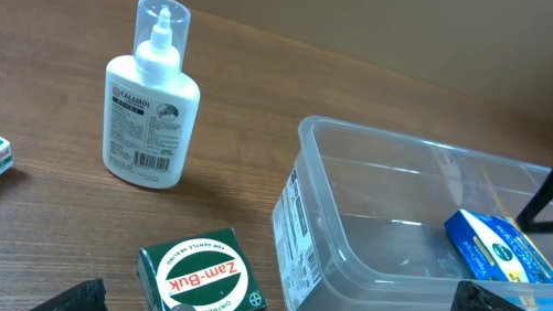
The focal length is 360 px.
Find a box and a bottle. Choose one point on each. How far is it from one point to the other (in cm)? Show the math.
Box: pixel (205, 299), depth ≈ 21.0 cm
Bottle: pixel (151, 94), depth ≈ 22.5 cm
Difference in the image plane ≈ 12.9 cm
Depth difference = 22.5 − 21.0 = 1.5 cm
Distance = √(difference in the image plane² + depth difference²) = √(12.9² + 1.5²) = 13.0 cm
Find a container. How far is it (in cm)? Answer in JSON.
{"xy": [384, 164], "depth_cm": 30.1}
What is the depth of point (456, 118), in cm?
61.1
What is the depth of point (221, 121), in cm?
37.8
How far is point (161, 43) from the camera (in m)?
0.212
